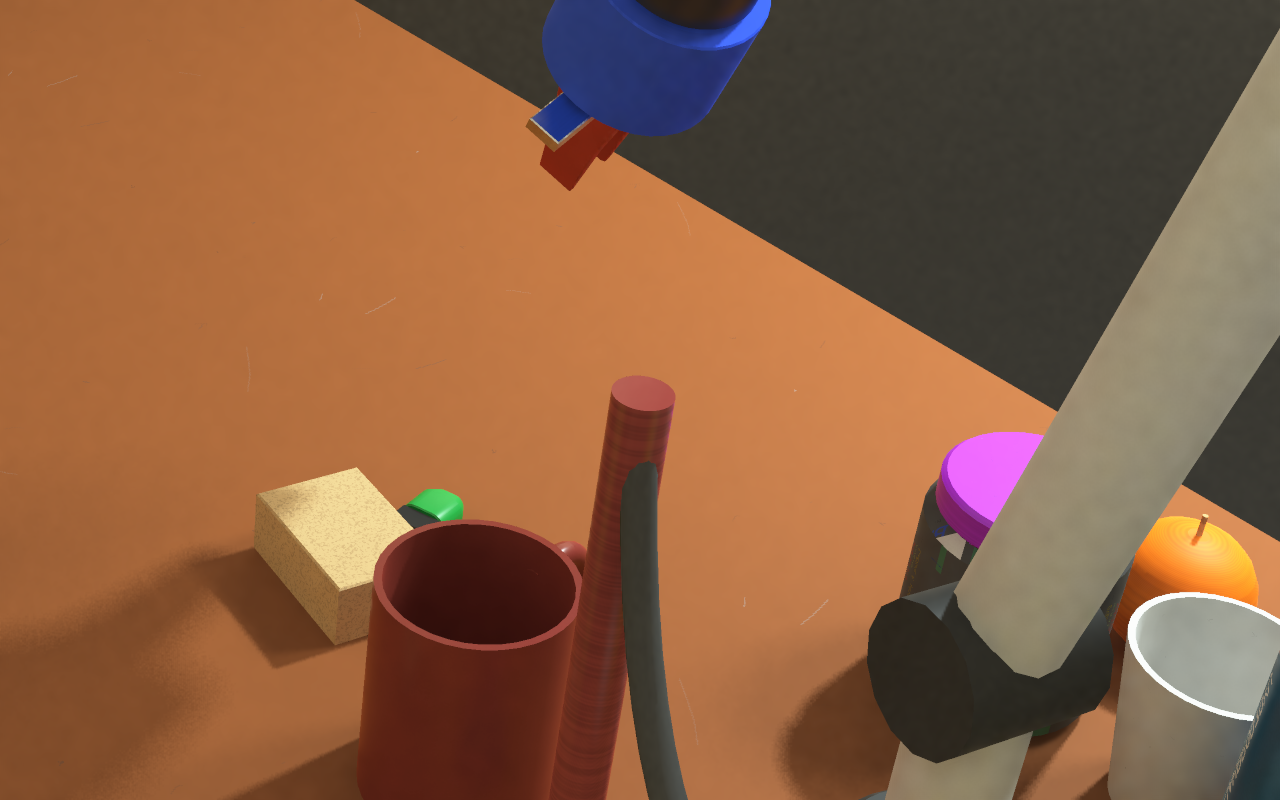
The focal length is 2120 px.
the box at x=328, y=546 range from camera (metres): 0.864
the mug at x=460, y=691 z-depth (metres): 0.733
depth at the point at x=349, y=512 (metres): 0.886
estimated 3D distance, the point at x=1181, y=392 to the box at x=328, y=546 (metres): 0.395
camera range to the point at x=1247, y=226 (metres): 0.551
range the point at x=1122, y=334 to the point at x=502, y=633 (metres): 0.303
